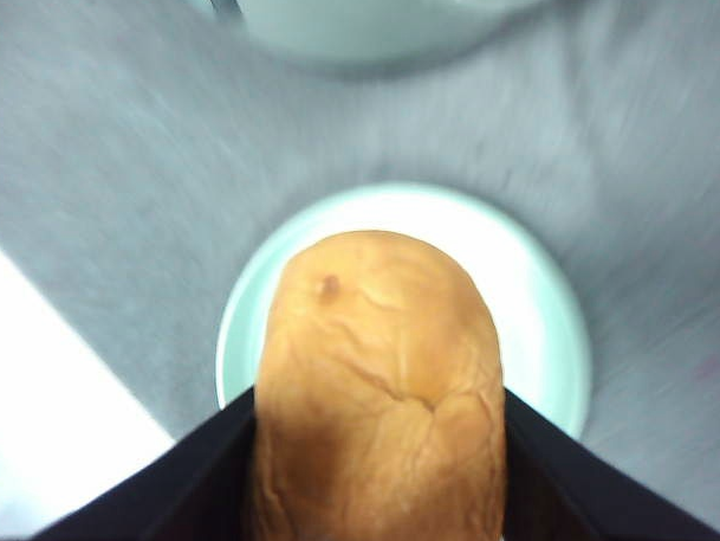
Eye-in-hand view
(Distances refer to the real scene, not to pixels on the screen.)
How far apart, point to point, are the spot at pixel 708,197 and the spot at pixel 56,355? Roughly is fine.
Around 404 millimetres.
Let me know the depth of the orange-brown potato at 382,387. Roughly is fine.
Around 95 millimetres.
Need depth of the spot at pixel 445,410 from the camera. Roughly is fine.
Around 95 millimetres.
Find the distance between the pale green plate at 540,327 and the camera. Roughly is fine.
Around 297 millimetres.
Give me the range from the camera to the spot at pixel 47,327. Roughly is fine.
Around 340 millimetres.
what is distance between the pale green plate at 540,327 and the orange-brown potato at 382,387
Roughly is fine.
Around 224 millimetres.
